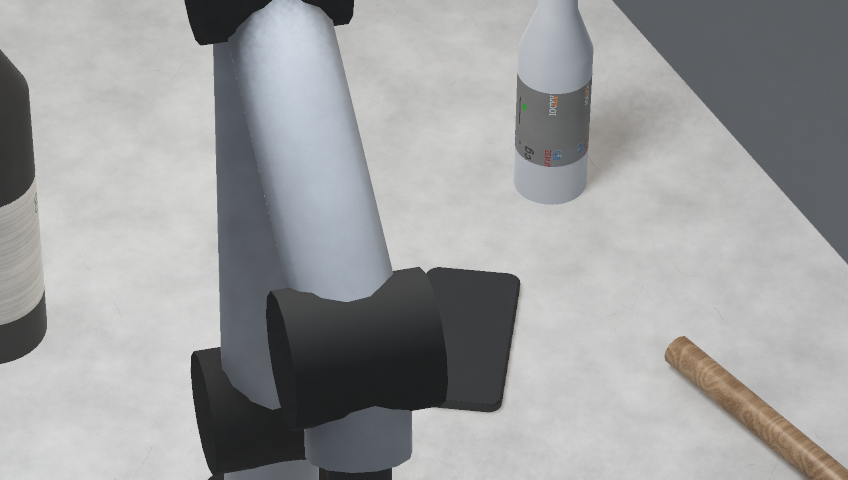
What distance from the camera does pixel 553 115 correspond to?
110.57 inches

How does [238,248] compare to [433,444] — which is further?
[433,444]

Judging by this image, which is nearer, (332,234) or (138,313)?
(332,234)

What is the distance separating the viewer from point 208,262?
9.220 ft

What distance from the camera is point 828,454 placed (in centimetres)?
261.8

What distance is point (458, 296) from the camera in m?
2.770

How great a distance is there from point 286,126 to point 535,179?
701 mm

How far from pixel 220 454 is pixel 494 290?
402 mm

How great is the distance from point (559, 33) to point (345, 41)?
0.316 meters

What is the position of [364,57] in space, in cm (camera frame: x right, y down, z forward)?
(-5.1, -15.6, 301.5)

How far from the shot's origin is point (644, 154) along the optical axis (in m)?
2.920

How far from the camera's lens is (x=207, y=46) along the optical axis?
9.922 feet

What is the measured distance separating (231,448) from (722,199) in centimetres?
60.2

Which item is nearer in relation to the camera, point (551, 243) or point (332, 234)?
point (332, 234)

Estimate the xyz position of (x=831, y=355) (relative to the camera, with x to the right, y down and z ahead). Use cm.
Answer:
(31.7, 9.0, 273.5)

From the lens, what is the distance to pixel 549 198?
9.400 feet

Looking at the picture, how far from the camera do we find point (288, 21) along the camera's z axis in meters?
2.182

